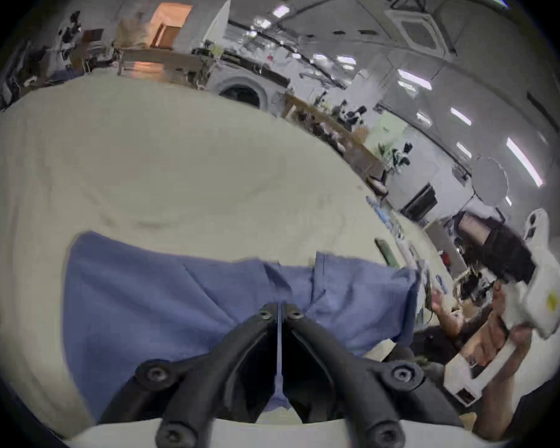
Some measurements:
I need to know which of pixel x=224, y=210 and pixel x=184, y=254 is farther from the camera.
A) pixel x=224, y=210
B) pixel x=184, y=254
A
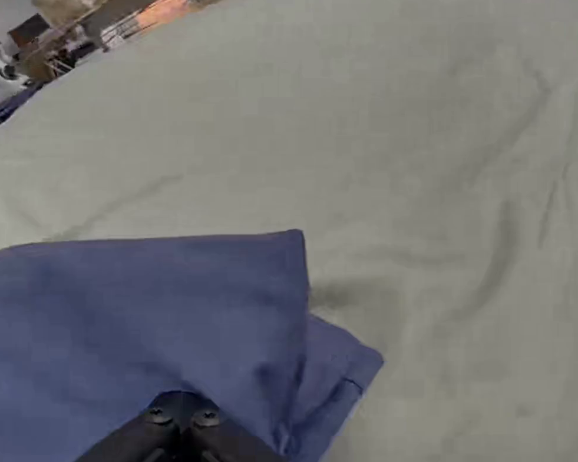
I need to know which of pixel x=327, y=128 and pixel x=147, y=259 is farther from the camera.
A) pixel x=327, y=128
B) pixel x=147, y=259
A
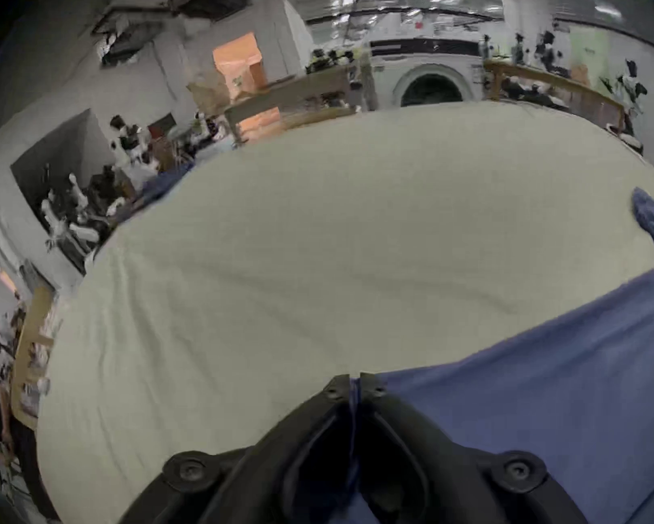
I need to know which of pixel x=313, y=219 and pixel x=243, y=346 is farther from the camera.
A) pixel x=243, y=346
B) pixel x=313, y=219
B
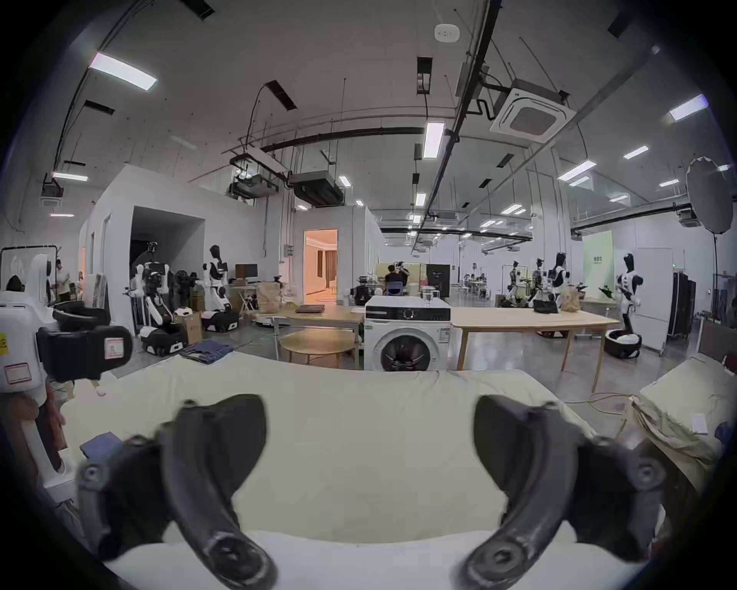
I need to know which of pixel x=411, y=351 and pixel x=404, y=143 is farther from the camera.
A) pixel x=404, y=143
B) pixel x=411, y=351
A
